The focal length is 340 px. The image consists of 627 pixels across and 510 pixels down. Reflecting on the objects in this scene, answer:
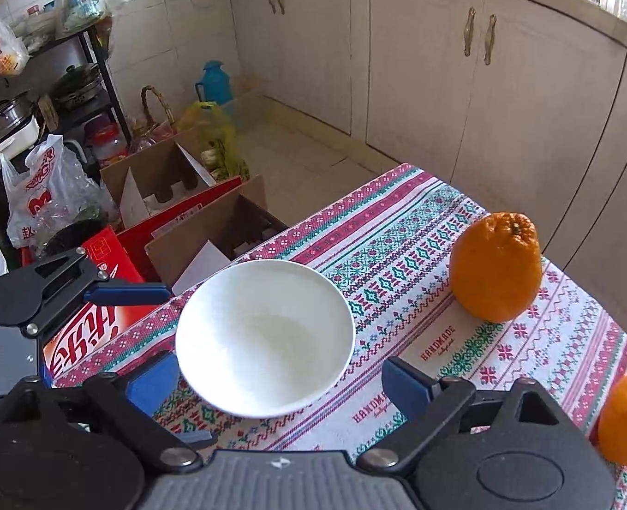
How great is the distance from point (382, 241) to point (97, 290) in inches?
9.73

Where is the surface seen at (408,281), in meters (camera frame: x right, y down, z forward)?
(0.084, 0.022, 0.296)

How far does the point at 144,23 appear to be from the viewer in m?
1.124

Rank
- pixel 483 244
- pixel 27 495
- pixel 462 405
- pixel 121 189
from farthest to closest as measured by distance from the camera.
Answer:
1. pixel 121 189
2. pixel 483 244
3. pixel 462 405
4. pixel 27 495

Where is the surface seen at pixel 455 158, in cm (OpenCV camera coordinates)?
(44.2, -30.1, 97.2)

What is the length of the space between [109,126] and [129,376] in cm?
137.6

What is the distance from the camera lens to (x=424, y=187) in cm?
37.1

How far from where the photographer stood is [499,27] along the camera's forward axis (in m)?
0.612

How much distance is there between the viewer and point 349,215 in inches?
13.52

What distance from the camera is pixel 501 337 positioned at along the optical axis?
25.7 centimetres

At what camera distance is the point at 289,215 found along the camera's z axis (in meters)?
1.183

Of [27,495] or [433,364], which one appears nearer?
[27,495]

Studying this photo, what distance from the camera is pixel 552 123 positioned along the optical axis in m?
0.656

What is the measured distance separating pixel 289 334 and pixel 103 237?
1.579ft

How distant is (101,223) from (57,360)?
0.546m

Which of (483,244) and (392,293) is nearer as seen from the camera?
(483,244)

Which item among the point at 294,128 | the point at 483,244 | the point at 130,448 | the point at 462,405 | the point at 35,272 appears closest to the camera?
the point at 130,448

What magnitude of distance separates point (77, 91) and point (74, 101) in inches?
1.72

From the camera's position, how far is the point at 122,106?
1285 mm

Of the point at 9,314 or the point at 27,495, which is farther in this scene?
the point at 9,314

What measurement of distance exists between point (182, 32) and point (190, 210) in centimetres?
114.0

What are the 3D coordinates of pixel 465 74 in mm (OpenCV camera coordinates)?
(422, -492, 778)

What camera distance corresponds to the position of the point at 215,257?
26.98 inches
